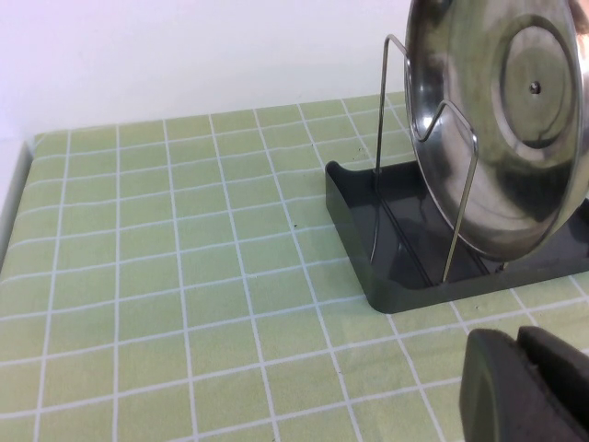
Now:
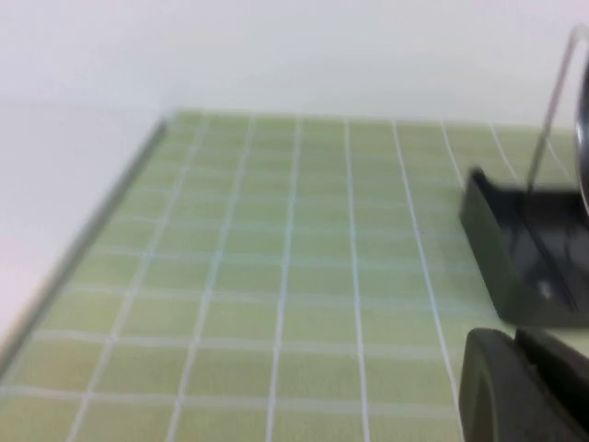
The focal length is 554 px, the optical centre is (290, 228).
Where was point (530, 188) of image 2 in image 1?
[377, 165]
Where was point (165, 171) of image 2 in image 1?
[42, 214]
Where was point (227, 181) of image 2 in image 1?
[108, 212]
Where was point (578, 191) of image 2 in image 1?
[418, 162]
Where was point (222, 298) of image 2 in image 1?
[130, 343]
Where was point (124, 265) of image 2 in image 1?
[29, 331]
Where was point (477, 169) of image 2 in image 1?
[330, 163]
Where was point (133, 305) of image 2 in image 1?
[49, 371]
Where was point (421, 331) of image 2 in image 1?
[308, 330]
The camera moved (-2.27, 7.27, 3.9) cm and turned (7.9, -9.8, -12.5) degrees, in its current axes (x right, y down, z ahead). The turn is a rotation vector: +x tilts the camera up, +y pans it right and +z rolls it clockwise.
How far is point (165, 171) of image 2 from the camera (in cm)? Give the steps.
Same point in image 1: (42, 214)
Lens distortion: small
Without the rotation = (42, 214) rotated by (-7.9, 9.8, 12.5) degrees = (148, 248)
Shift in y = 248 - 171 = 77 px
Pixels from centre = 248 - 228 = 20 px
Depth = (focal length * move down - pixels from centre * move ahead) / shift = (554 * 7.27 - 20 * 3.9) / 77 = (4027.58 - 78) / 77 = 3949.58 / 77 = 51.3 cm
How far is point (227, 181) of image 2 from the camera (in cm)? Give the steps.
Same point in image 1: (108, 212)
Lens distortion: small
Without the rotation = (108, 212) rotated by (-7.9, 9.8, 12.5) degrees = (207, 260)
Shift in y = 260 - 181 = 79 px
Pixels from centre = 260 - 228 = 32 px
Depth = (focal length * move down - pixels from centre * move ahead) / shift = (554 * 7.27 - 32 * 3.9) / 79 = (4027.58 - 124.8) / 79 = 3902.78 / 79 = 49.4 cm
